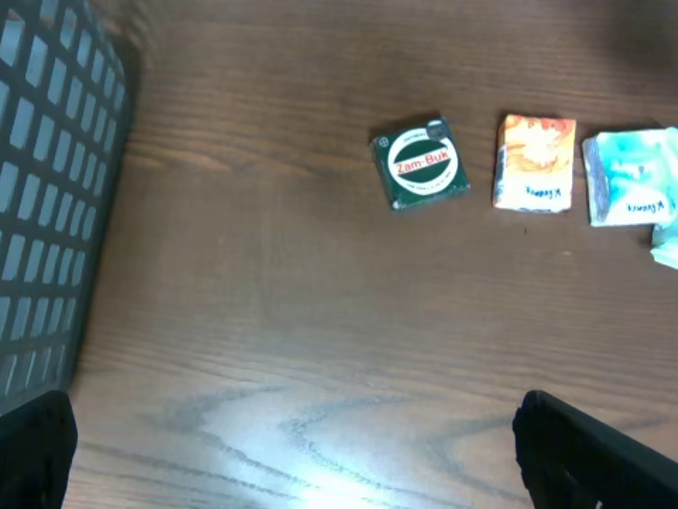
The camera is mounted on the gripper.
Input: What's the minimum gripper opening that fits around the packet at (533, 184)? Answer in cm. Return JSON.
Output: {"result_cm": 5.6}
